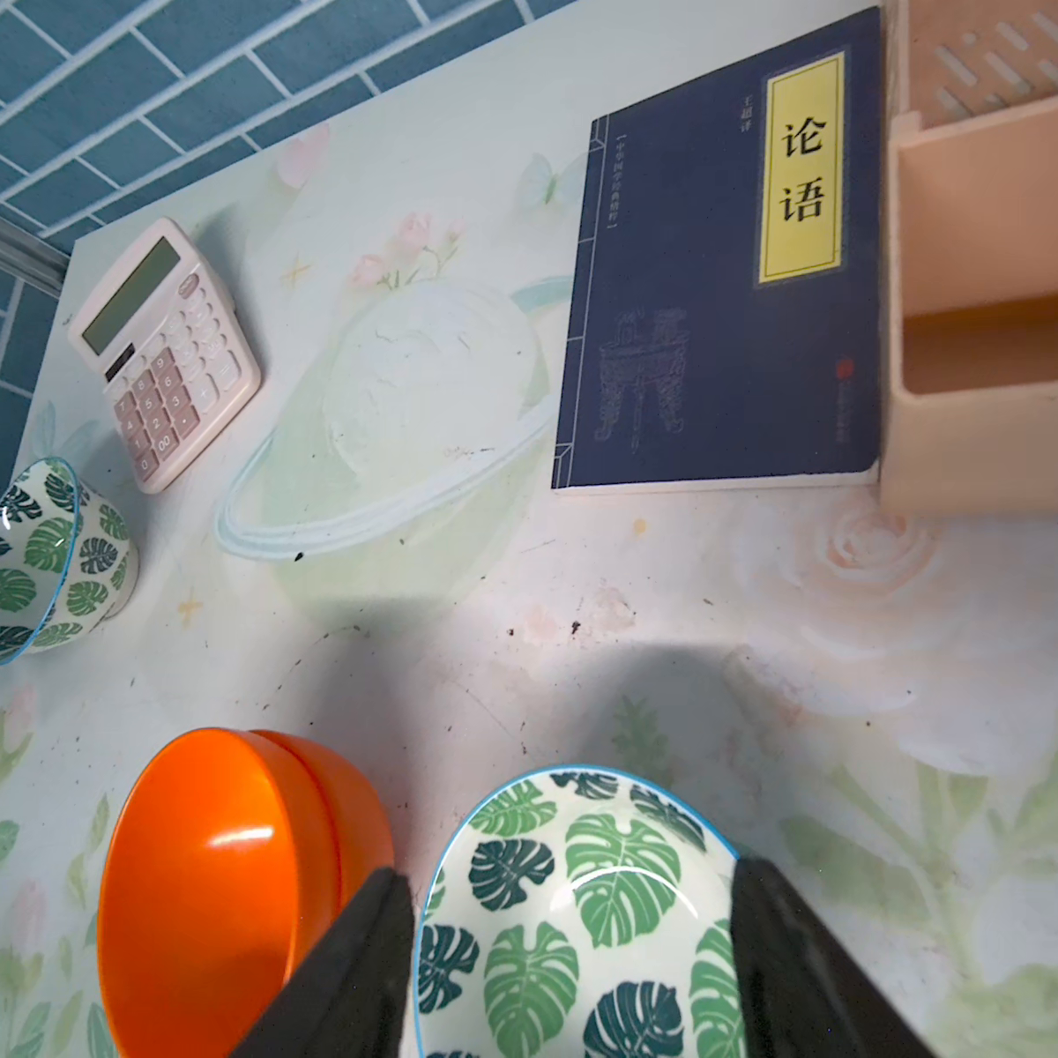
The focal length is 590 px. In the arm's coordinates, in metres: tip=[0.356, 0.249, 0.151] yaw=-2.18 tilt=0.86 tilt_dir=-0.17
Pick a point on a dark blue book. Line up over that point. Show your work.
Dark blue book: at (726, 302)
Going straight down, the gripper lands at: (693, 826)
Error right in the picture ≈ 0.015 m
Error up in the picture ≈ 0.187 m
Picture right, in the arm's axes = (cos(yaw), sin(yaw)) = (cos(-2.18), sin(-2.18)) = (-0.572, -0.820)
Picture up, in the arm's axes = (-sin(yaw), cos(yaw)) = (0.820, -0.572)
Move = error right · picture right + error up · picture up = 0.015 · (-0.572, -0.820) + 0.187 · (0.820, -0.572) = (0.145, -0.119) m
Target = tip + move = (0.356, 0.249) + (0.145, -0.119) = (0.501, 0.130) m
Length of the move = √(0.145² + (-0.119)²) = 0.188 m
Lined up to begin with (within 0.02 m)? 0.188 ≥ 0.02, so no
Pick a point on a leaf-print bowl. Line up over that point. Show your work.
Leaf-print bowl: at (573, 938)
Going straight down, the gripper lands at: (693, 826)
Error right in the picture ≈ -0.059 m
Error up in the picture ≈ -0.045 m
Picture right, in the arm's axes = (cos(yaw), sin(yaw)) = (cos(-2.18), sin(-2.18)) = (-0.572, -0.820)
Picture up, in the arm's axes = (-sin(yaw), cos(yaw)) = (0.820, -0.572)
Move = error right · picture right + error up · picture up = -0.059 · (-0.572, -0.820) + (-0.045) · (0.820, -0.572) = (-0.003, 0.074) m
Target = tip + move = (0.356, 0.249) + (-0.003, 0.074) = (0.353, 0.323) m
Length of the move = √((-0.003)² + 0.074²) = 0.074 m
Lined up to begin with (within 0.02 m)? 0.074 ≥ 0.02, so no
